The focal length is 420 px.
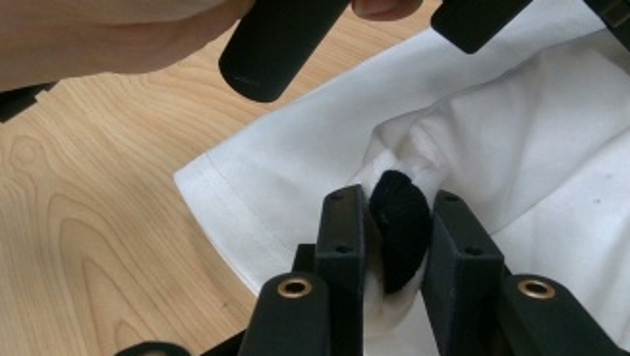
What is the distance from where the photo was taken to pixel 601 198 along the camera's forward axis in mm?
147

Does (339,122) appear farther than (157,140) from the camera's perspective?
No

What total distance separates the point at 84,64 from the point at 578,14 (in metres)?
0.237

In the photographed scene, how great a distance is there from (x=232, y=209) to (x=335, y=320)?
0.441 ft

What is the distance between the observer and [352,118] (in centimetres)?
20.9

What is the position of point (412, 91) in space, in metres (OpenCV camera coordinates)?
(0.050, -0.044, 0.211)

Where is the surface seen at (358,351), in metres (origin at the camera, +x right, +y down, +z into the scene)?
(0.008, 0.032, 0.075)

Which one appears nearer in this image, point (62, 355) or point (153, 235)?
point (62, 355)

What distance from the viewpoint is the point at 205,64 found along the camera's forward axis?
1.038 ft

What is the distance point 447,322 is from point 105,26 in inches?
3.52

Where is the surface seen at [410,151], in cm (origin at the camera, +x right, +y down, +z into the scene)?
(2.7, -0.7, 11.5)

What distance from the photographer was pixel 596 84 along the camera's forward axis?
134mm

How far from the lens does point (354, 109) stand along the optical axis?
21.3cm

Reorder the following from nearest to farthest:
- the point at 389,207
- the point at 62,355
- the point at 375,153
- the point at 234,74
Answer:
the point at 389,207 → the point at 375,153 → the point at 234,74 → the point at 62,355

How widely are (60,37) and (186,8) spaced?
0.099ft

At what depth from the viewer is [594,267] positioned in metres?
0.132

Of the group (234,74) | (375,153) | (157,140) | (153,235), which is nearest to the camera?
(375,153)

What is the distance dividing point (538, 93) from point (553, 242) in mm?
53

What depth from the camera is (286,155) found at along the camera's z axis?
205mm

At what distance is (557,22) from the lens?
0.218 meters

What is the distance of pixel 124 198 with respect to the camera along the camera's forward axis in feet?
0.785

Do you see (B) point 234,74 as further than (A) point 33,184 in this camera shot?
No

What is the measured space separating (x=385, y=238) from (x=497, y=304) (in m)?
0.031
